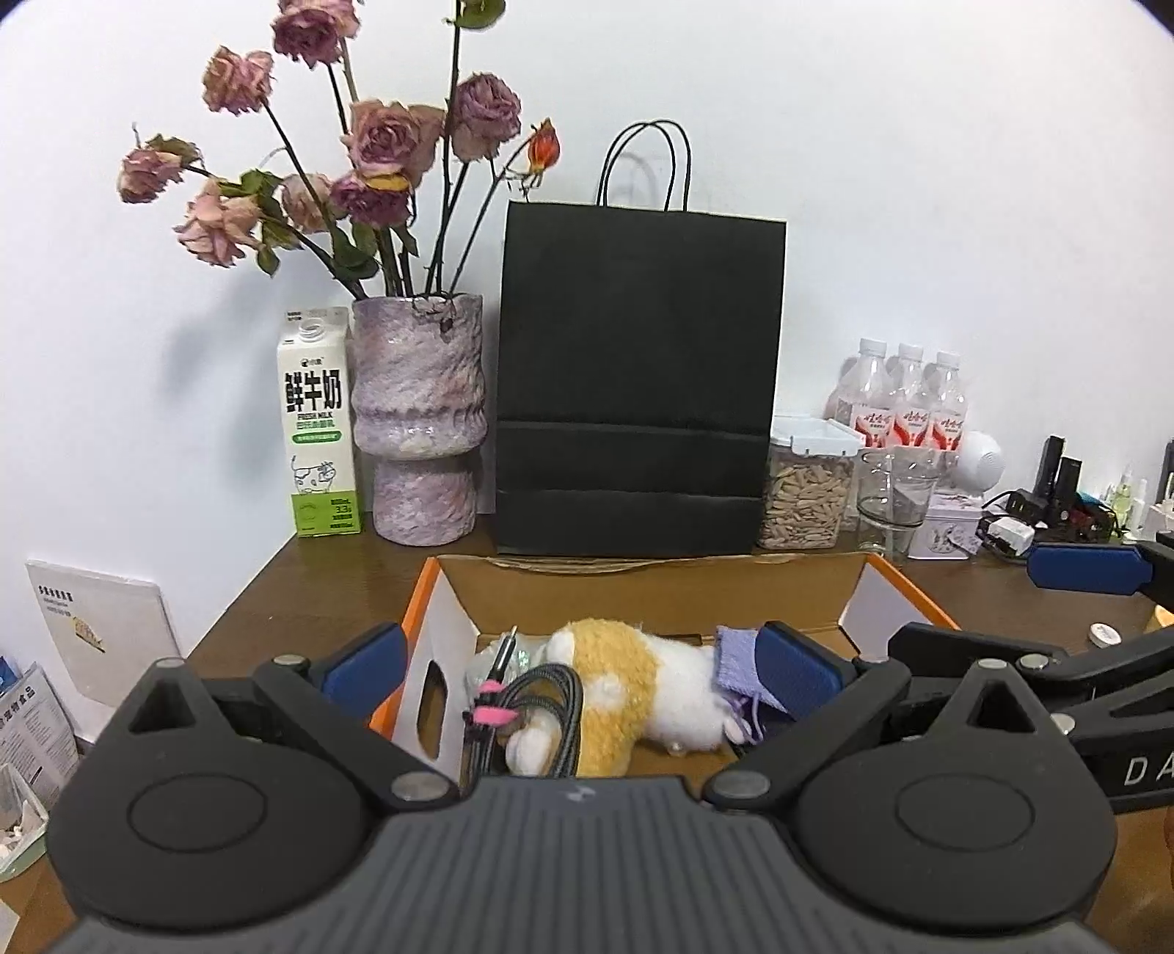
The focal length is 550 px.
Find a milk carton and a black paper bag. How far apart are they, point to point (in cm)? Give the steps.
Milk carton: at (315, 426), depth: about 49.6 cm
Black paper bag: at (638, 382), depth: about 48.2 cm
Difference in the image plane: about 31.6 cm
Depth difference = 49.6 - 48.2 = 1.4 cm
Straight-line distance = sqrt(difference in the image plane^2 + depth difference^2) = sqrt(31.6^2 + 1.4^2) = 31.6 cm
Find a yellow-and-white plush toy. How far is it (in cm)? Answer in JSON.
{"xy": [631, 690], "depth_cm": 25.2}
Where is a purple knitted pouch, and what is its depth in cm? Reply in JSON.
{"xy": [734, 661], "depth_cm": 27.8}
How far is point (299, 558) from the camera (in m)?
0.487
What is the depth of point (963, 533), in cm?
51.6
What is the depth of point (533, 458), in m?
0.500
